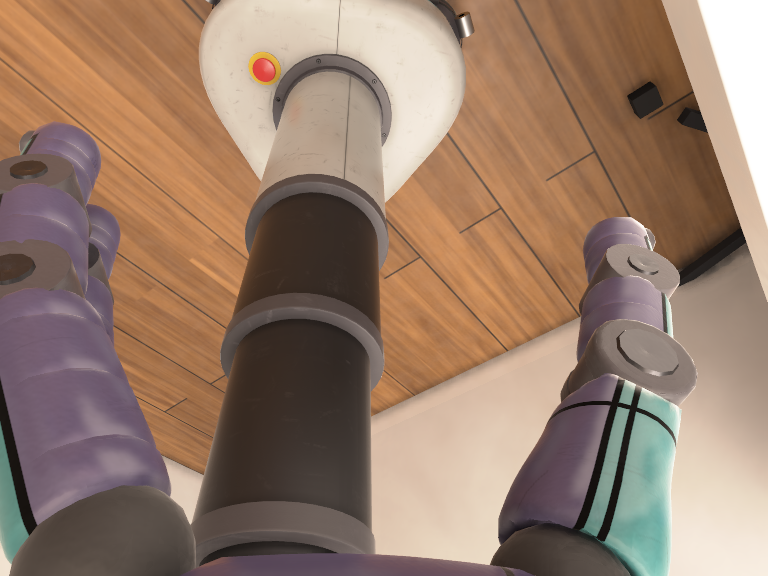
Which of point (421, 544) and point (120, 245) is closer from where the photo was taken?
point (120, 245)

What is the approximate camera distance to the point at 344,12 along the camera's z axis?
0.703 meters

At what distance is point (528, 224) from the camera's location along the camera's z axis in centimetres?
126.3

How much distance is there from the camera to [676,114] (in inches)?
42.67

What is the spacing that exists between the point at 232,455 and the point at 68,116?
1045 mm

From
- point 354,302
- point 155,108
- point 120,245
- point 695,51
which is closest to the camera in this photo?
point 695,51

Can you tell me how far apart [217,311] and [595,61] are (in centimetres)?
112.1

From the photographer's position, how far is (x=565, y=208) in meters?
1.234

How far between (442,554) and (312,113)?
1165mm

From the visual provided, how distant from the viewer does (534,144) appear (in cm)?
112.0

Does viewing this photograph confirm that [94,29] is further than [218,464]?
Yes

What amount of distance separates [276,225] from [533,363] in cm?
119.1

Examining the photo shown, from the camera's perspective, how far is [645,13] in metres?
0.951

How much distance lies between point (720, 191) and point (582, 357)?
1409mm

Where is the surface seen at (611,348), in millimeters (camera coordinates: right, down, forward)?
(30, 8, 66)

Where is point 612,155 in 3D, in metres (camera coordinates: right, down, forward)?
(0.520, -0.302, 1.144)

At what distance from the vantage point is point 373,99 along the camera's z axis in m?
0.753

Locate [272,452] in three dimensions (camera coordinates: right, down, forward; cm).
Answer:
(-6.5, 9.6, 29.4)

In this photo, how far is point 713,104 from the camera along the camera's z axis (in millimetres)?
265

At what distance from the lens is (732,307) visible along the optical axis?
1.221 metres

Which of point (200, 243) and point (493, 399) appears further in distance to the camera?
point (493, 399)

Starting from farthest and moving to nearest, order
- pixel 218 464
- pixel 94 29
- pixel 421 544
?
pixel 421 544 → pixel 94 29 → pixel 218 464

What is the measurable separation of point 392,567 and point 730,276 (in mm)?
1514
